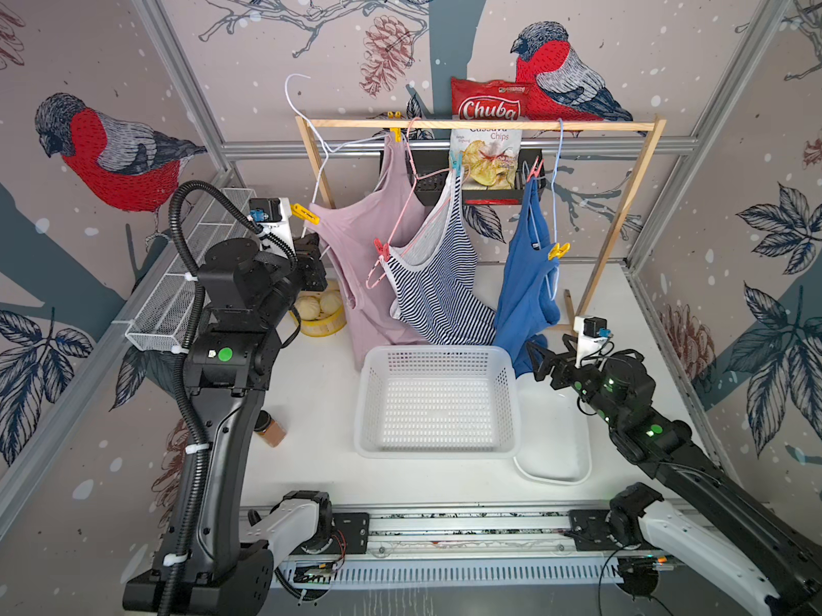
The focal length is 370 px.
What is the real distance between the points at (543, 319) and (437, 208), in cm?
33.2
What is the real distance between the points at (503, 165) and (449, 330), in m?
0.43
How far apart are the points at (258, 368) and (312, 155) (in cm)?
42.5
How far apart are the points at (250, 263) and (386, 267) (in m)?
0.31
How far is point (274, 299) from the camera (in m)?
0.49
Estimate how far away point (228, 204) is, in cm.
44.2
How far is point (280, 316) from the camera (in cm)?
49.4
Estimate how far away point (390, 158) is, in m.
0.74
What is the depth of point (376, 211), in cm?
77.3
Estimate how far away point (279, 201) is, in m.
0.50
